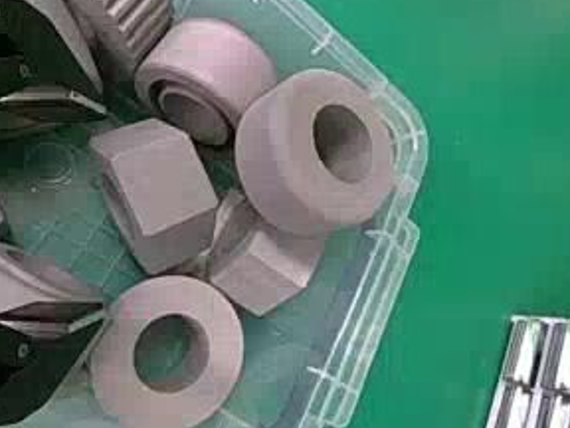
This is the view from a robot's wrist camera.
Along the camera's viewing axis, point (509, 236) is 53.9 centimetres out.
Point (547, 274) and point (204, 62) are 52.6 centimetres apart.
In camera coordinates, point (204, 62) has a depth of 26.2 centimetres.
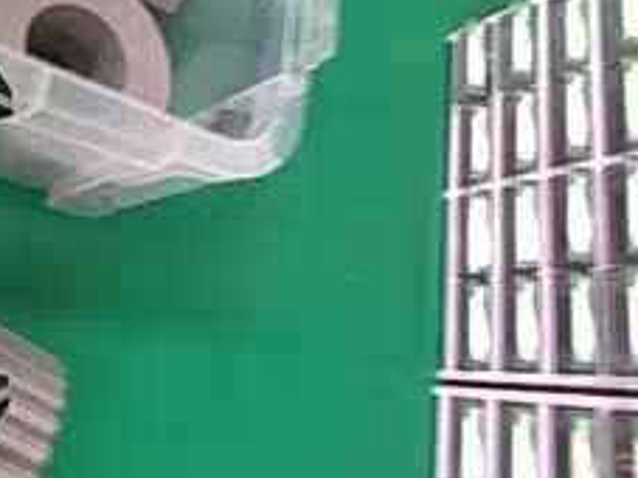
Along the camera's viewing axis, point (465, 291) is 52.7 centimetres out.
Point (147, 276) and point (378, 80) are 28.0 centimetres apart.
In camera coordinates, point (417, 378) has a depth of 50.8 centimetres.
